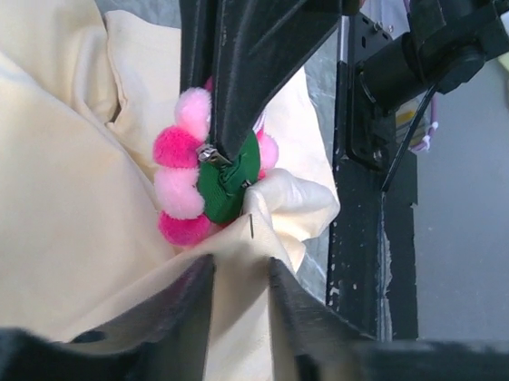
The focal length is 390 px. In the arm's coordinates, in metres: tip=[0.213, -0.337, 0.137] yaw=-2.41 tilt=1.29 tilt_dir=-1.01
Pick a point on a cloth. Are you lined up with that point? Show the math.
Cloth: pixel (26, 91)
Where the gripper would land, going straight down: (240, 266)
Offset right in the picture ≈ -0.089 m
Offset up in the picture ≈ 0.111 m
Picture right, in the arm's axes = (cos(yaw), sin(yaw)) = (cos(-2.41), sin(-2.41)) = (-0.744, -0.668)
Picture up, in the arm's axes = (-sin(yaw), cos(yaw)) = (0.668, -0.744)
Move = offset right × picture right + offset up × picture up = -0.089 × (-0.744, -0.668) + 0.111 × (0.668, -0.744) = (0.140, -0.023) m
New position = tip + move = (0.213, -0.337) + (0.140, -0.023) = (0.353, -0.360) m
Distance to move = √(0.140² + (-0.023)²) = 0.142 m
Lined up (within 0.02 m)? 0.142 ≥ 0.02, so no
